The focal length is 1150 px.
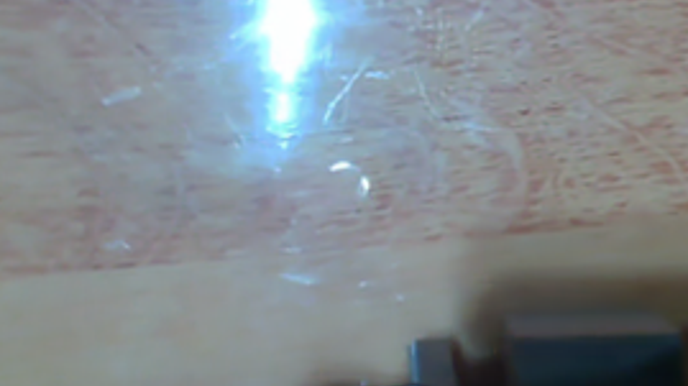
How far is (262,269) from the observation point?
23.9 cm

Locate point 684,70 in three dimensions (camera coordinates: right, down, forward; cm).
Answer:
(7.0, -2.5, 23.4)

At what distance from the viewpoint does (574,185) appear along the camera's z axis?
0.24 metres

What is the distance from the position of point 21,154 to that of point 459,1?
0.313 feet

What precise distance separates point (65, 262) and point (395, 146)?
7.1cm

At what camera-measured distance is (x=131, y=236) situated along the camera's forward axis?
24.0 centimetres

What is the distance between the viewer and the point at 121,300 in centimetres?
24.1

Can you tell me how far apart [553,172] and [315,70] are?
2.10 inches

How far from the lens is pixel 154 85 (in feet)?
0.78

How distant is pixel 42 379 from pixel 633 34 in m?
0.14

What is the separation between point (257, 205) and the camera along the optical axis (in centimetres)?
23.9

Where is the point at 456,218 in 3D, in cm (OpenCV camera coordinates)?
(2.3, 0.5, 23.7)

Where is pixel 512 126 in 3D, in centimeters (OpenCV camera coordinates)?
(3.5, -1.4, 23.6)

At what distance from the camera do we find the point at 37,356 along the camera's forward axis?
0.24 metres

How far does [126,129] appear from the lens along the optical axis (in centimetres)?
24.0

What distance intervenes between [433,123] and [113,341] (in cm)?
7.9

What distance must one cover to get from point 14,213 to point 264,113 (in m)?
0.06

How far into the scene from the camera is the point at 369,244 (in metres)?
0.24
